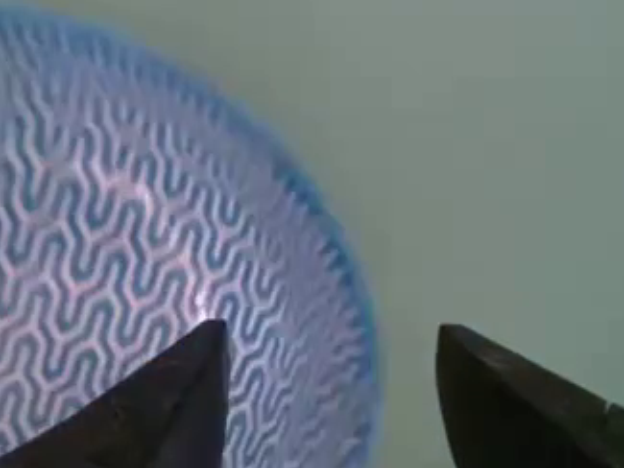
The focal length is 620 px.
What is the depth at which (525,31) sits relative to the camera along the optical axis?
0.165 m

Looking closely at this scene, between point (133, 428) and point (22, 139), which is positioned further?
point (22, 139)

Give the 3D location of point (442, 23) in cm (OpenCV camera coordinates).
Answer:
(3.3, -5.3, 15.9)

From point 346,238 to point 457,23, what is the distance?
62mm

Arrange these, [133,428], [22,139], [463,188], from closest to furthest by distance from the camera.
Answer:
[133,428] < [22,139] < [463,188]

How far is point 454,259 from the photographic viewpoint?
0.597ft

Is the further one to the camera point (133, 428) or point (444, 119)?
point (444, 119)

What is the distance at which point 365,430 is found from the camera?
7.64 inches

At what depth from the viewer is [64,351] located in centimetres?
17.1

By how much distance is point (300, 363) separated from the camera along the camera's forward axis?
18.1cm

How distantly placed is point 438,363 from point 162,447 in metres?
0.052

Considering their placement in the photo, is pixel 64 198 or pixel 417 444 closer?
pixel 64 198

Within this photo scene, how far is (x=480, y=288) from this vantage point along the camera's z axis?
0.187 meters

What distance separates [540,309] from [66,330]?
0.463 ft

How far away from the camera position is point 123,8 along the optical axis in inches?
5.54

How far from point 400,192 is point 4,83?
0.337 feet

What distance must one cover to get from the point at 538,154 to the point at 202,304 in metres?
0.103

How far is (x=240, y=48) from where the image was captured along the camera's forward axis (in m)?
0.150

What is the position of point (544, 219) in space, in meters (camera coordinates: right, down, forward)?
(0.067, -0.004, 0.184)

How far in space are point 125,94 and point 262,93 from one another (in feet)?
0.108

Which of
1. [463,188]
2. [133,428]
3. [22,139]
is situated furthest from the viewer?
[463,188]

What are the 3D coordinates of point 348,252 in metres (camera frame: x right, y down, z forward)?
(0.010, 0.005, 0.174)

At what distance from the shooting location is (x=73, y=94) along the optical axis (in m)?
0.143
